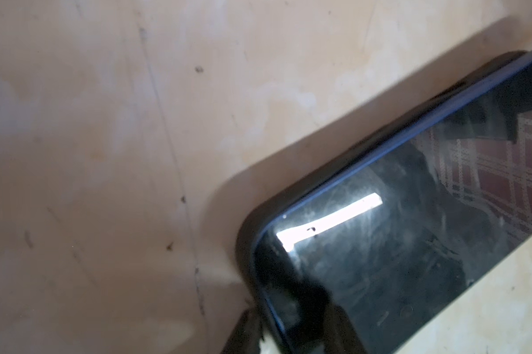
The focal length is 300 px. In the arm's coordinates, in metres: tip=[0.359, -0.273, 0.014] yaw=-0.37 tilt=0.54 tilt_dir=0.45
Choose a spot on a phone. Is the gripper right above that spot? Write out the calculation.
Phone: pixel (394, 227)
Spot straight below the gripper: (288, 327)
Gap right in the image ~ 0.037 m
Gap up in the image ~ 0.027 m
Image right, in the arm's axes = (cos(yaw), sin(yaw)) = (cos(-0.37), sin(-0.37)) = (0.932, -0.362)
Image up, in the arm's axes = (-sin(yaw), cos(yaw)) = (0.362, 0.932)
Move = gap right * image right + gap up * image up = 0.037 * (0.932, -0.362) + 0.027 * (0.362, 0.932) = (0.044, 0.012) m
Goal = tip + move = (0.359, -0.273) + (0.044, 0.012) = (0.403, -0.261) m
Length of the move = sqrt(0.044**2 + 0.012**2) = 0.046 m
Lined up (within 0.02 m)? 0.046 >= 0.02, so no
